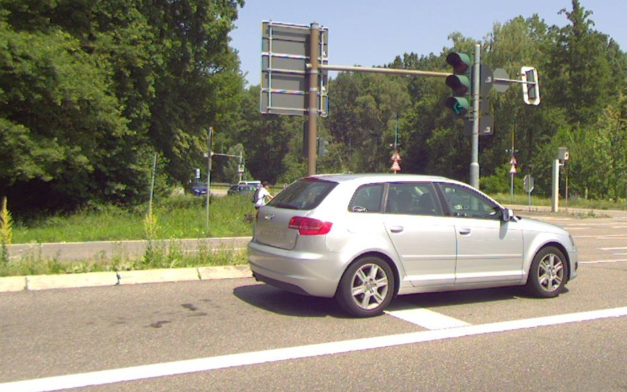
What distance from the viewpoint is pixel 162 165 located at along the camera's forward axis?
106 feet

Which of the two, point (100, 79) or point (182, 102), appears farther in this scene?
point (182, 102)

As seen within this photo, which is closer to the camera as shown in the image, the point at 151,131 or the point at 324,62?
the point at 324,62

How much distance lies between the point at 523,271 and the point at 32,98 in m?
18.0

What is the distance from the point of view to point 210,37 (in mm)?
31081

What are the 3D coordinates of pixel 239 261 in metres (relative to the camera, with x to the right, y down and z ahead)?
(-0.71, 0.60, 6.31)

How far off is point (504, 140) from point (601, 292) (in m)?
72.1

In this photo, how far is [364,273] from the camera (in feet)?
21.6

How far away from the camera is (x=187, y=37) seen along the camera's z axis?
29.7 metres

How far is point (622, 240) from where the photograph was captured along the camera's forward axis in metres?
15.4

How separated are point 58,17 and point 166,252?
18.6 meters

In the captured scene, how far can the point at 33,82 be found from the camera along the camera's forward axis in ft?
68.8

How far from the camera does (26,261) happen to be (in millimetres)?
8024

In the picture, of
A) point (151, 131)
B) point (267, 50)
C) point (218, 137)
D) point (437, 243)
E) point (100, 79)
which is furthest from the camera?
point (218, 137)

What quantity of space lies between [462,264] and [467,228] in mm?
388

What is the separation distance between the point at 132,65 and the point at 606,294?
2323cm

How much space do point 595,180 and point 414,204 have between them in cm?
5443

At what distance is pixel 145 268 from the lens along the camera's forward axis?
8.31 m

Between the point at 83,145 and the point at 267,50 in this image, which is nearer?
the point at 267,50

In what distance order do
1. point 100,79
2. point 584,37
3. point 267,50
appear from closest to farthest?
point 267,50 < point 100,79 < point 584,37

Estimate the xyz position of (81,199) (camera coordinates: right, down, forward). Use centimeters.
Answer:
(-959, 11, 2741)

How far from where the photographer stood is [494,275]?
288 inches

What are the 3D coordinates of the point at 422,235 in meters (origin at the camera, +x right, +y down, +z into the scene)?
(1.17, 0.40, 6.83)
